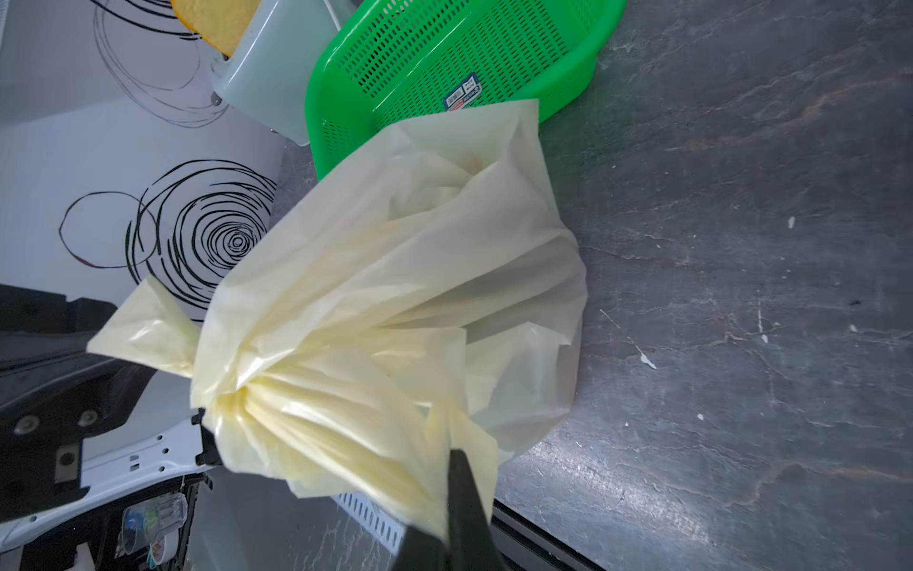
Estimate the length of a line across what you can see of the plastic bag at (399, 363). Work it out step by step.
Actual span ≈ 13.9 cm
Endpoints: (298, 203), (490, 508)
Span in the image = √((490 − 298)² + (508 − 203)²) = 360 px
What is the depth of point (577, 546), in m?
0.312
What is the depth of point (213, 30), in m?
0.421
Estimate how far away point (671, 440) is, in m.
0.283
